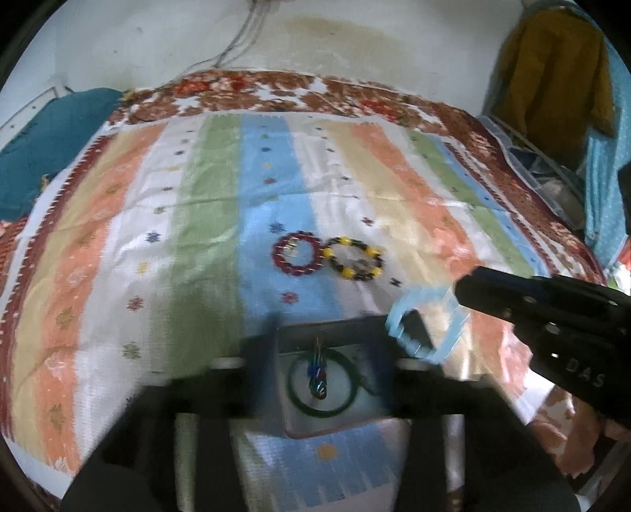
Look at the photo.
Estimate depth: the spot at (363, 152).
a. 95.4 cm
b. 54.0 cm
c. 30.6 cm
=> b. 54.0 cm
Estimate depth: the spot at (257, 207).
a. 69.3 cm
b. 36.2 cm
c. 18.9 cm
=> b. 36.2 cm
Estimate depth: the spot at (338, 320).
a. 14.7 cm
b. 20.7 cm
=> b. 20.7 cm
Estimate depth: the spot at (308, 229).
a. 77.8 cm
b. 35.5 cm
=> b. 35.5 cm
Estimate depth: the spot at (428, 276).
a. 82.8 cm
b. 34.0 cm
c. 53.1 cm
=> b. 34.0 cm
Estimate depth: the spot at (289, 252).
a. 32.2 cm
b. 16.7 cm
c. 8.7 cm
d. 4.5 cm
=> a. 32.2 cm
